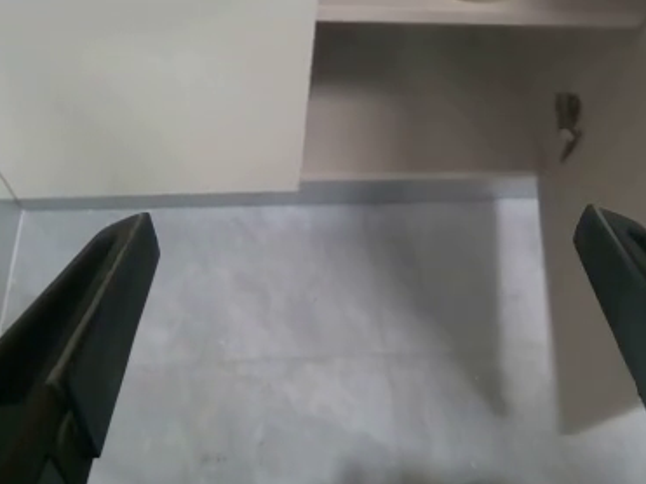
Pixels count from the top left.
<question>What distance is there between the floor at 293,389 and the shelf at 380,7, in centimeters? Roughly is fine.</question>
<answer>50 centimeters</answer>
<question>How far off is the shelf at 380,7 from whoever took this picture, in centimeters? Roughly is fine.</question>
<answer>59 centimeters</answer>
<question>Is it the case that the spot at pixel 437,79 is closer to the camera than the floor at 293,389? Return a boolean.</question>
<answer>false</answer>
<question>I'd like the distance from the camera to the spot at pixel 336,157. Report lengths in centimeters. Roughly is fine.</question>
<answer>83 centimeters</answer>
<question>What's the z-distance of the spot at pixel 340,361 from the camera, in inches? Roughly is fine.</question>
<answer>32 inches</answer>
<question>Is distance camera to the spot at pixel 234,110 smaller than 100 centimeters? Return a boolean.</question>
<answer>true</answer>
